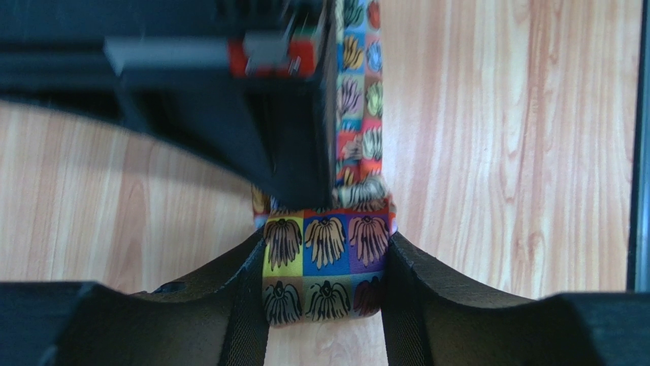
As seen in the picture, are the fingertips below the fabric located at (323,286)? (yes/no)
no
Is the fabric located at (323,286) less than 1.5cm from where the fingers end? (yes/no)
no
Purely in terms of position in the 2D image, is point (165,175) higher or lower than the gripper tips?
higher
